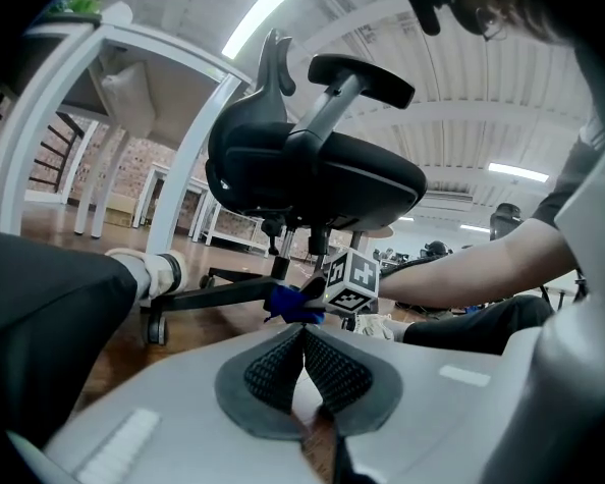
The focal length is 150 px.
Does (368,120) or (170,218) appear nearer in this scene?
(170,218)

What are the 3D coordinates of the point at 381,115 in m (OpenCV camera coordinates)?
(1.403, -2.270, 2.142)

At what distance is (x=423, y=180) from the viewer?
0.281m

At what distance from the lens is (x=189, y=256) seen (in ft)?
3.286

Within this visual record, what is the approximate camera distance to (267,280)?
43.5 centimetres

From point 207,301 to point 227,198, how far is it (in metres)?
0.277

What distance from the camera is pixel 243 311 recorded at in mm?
519

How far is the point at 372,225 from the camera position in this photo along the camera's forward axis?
42.9cm

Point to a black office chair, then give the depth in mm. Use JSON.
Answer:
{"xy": [311, 171], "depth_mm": 283}

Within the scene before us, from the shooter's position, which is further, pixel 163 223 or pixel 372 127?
pixel 372 127

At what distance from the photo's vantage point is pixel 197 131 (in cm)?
31.1

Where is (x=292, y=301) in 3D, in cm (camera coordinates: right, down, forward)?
(-2.1, 13.2, 32.7)

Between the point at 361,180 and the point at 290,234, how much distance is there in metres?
0.292

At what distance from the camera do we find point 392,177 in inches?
10.31

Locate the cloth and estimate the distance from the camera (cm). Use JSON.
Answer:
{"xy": [293, 304], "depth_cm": 32.7}

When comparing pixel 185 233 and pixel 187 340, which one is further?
pixel 185 233

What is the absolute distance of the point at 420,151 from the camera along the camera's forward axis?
2.522m

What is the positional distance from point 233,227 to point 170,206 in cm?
246.1

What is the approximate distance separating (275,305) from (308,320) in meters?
0.082
